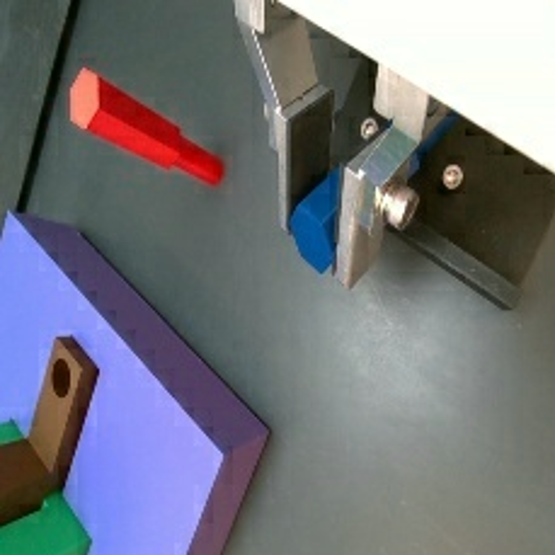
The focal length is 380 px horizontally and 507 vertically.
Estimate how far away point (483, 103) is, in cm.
6.8
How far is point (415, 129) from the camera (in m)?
0.107
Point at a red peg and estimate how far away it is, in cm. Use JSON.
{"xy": [98, 107], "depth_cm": 17.6}
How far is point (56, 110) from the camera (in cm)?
34.6
